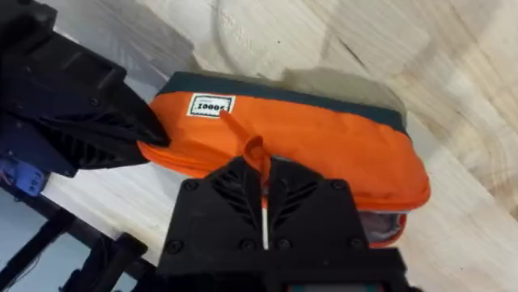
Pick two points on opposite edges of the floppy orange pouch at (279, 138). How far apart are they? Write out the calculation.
Real size ≈ 22.3 cm
Edge pixels: (159, 92), (428, 195)
Size in pixels = √((428 - 159)² + (195 - 92)²) = 288 px
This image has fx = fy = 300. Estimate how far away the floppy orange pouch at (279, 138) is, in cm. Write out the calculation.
Depth = focal length · real size / size in pixels = 300 · 22.3 / 288 = 23.2 cm
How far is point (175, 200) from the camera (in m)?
0.381
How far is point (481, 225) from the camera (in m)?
0.298
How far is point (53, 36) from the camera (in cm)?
17.9
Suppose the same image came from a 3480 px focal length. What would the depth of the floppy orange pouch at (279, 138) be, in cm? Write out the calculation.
Depth = focal length · real size / size in pixels = 3480 · 22.3 / 288 = 269.5 cm
